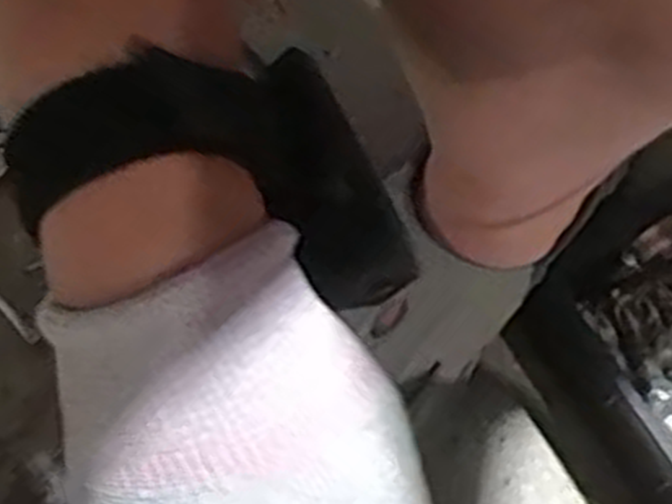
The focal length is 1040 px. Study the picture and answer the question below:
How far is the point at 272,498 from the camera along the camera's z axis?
0.676ft

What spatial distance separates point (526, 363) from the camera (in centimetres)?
57.6

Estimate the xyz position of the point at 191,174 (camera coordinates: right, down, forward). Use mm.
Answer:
(-30, -16, 213)

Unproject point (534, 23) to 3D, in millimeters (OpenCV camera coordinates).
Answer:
(47, -55, 256)

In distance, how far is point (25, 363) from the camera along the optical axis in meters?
0.550

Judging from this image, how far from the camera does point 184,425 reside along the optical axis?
20.4cm

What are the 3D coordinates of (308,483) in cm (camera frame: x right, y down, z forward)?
(-0.6, 4.7, 20.8)

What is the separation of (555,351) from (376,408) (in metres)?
0.376

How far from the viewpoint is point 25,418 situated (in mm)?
539

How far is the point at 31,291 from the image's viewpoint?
0.571 metres

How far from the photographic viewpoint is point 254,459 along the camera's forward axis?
206 millimetres

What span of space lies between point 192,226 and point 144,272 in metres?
0.014

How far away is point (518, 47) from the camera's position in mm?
273

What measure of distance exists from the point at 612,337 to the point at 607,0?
32.6 centimetres

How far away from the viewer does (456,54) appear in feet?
0.950
